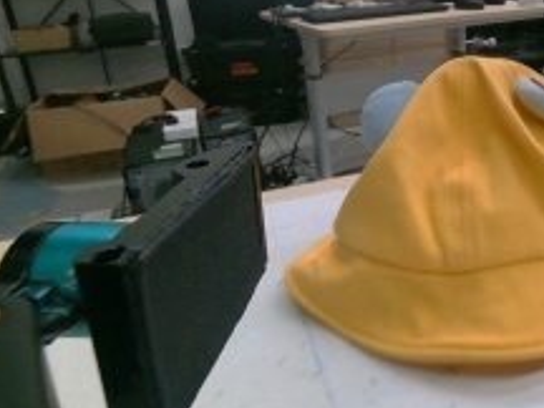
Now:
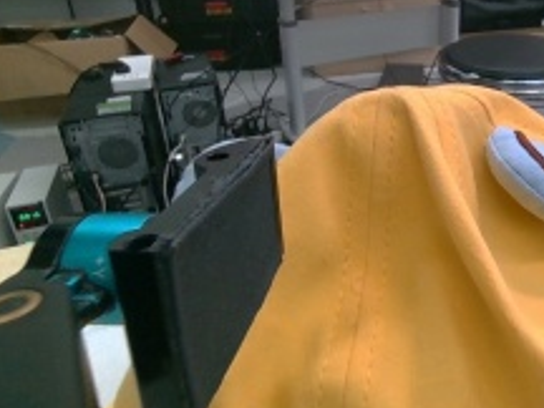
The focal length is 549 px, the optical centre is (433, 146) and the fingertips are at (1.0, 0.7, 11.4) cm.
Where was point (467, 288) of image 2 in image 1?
[511, 141]
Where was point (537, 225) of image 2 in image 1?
[542, 124]
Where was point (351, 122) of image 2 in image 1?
[450, 72]
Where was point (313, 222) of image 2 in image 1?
[435, 121]
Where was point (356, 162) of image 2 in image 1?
[453, 92]
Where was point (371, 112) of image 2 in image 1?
[459, 67]
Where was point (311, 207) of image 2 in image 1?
[434, 115]
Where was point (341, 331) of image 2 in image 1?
[452, 166]
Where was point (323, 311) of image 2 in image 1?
[442, 159]
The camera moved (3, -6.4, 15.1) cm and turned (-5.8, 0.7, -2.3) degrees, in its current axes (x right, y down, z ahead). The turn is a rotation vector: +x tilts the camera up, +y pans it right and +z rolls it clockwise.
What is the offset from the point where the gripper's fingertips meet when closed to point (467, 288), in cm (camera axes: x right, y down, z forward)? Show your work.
In image 1: (511, 141)
Lens distortion: small
Corrected for the turn = (511, 141) rotated by (5.8, -0.7, 2.3) degrees = (506, 88)
Parallax in y = 88 - 288 = -200 px
Pixels from centre = 88 - 146 = -58 px
Depth = (focal length · move down - pixels from centre · move ahead) / parallax = (549 · (-6.4) - (-58) · 15.1) / (-200) = (-3513.6 - (-875.8)) / (-200) = -2637.8 / (-200) = 13.2 cm
Right of the camera = (x - centre x) · depth / focal length = (467 - 433) · 13.2 / 549 = 0.8 cm
Down from the camera = (y - centre y) · depth / focal length = (288 - 146) · 13.2 / 549 = 3.4 cm
From the fingertips = (right, down, depth) - fingertips = (0.8, 3.4, 13.2) - (1.0, 0.7, 11.4) = (-0.2, 2.7, 1.8) cm
Between the fingers? no
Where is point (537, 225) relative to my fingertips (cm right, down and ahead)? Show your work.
In image 1: (542, 124)
Lens distortion: small
Corrected for the turn = (542, 124) rotated by (5.8, -0.7, 2.3) degrees = (538, 72)
Parallax in y = 72 - 225 = -153 px
Pixels from centre = 72 - 146 = -74 px
Depth = (focal length · move down - pixels from centre · move ahead) / parallax = (549 · (-6.4) - (-74) · 15.1) / (-153) = (-3513.6 - (-1117.4)) / (-153) = -2396.2 / (-153) = 15.7 cm
Right of the camera = (x - centre x) · depth / focal length = (537 - 433) · 15.7 / 549 = 3.0 cm
Down from the camera = (y - centre y) · depth / focal length = (225 - 146) · 15.7 / 549 = 2.3 cm
From the fingertips = (right, down, depth) - fingertips = (3.0, 2.3, 15.7) - (1.0, 0.7, 11.4) = (2.0, 1.6, 4.3) cm
Between the fingers? no
